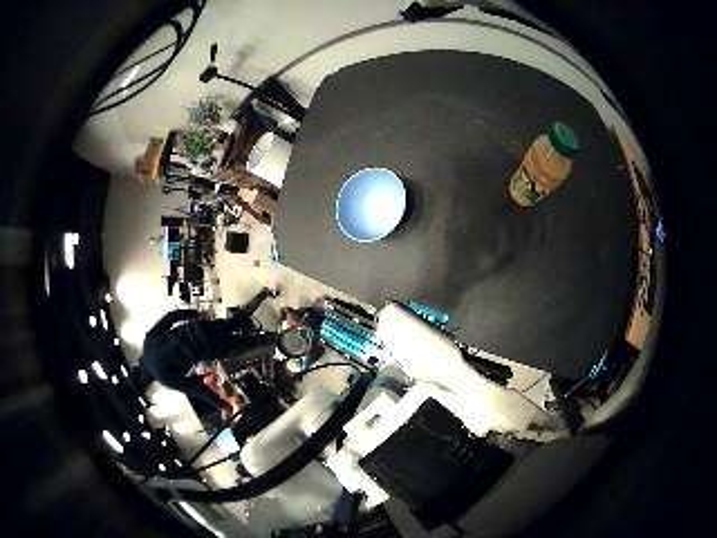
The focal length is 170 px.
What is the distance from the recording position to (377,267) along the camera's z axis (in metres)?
0.42

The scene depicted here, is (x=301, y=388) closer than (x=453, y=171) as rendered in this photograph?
No

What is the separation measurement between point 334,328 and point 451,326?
1.260 ft

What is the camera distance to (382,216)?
40.3 centimetres

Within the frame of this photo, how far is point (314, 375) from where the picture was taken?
174.5 cm

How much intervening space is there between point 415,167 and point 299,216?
40.1 cm

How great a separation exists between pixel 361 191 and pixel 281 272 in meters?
1.89

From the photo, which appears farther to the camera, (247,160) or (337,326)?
(247,160)

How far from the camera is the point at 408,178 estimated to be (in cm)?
38.5

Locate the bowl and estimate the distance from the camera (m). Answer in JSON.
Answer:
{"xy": [370, 205], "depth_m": 0.420}

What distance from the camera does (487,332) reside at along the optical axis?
29.7 centimetres

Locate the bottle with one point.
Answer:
[541, 164]

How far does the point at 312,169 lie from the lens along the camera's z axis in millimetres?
547

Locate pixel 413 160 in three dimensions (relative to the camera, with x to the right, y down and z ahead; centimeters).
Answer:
(13.2, -26.1, 37.6)

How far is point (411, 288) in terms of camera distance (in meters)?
0.38

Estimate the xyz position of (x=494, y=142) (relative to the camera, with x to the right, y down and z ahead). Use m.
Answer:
(0.306, -0.283, 0.273)

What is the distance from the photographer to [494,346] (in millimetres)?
286

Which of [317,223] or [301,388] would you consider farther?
[301,388]

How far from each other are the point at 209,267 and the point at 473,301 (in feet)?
17.44
